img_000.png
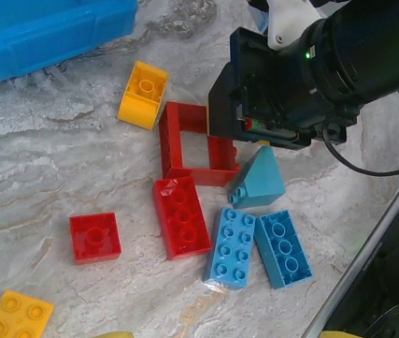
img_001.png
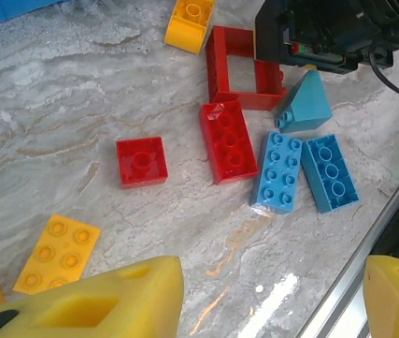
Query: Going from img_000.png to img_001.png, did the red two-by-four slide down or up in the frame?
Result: up
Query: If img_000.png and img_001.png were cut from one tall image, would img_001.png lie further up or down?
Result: down
